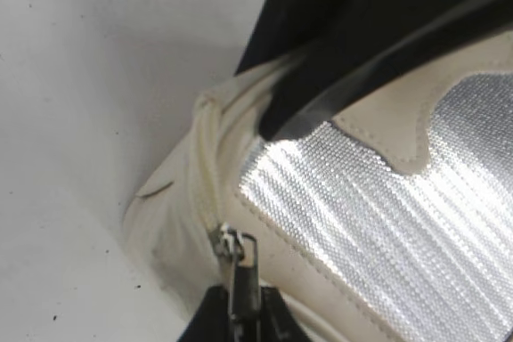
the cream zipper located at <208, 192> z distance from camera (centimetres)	11.1
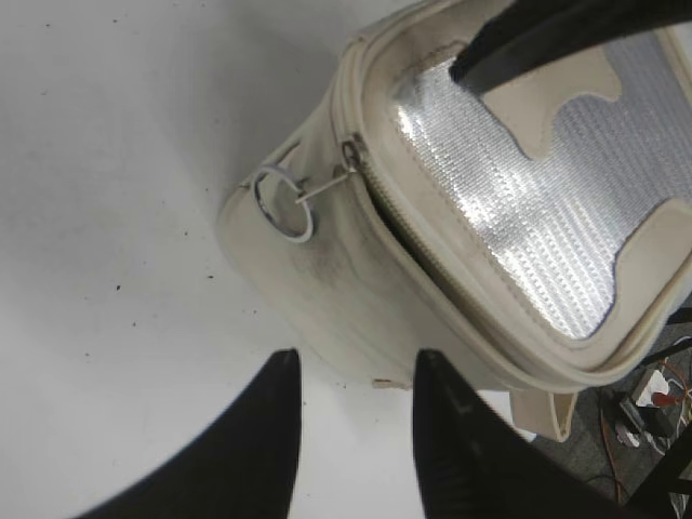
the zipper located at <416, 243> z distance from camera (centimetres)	15.9
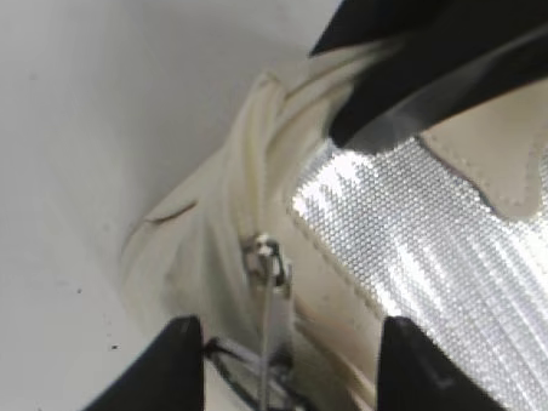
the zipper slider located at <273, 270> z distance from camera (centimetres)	11.5
